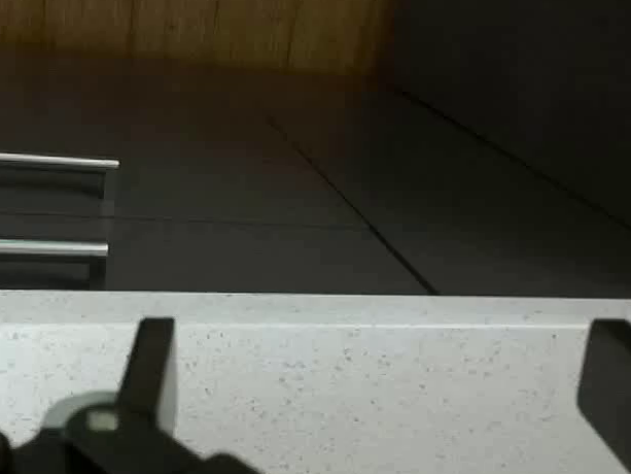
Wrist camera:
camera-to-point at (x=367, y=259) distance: 55 centimeters
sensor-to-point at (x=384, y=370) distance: 48 centimeters
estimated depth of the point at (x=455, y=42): 108 centimeters
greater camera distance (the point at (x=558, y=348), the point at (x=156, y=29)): the point at (x=156, y=29)
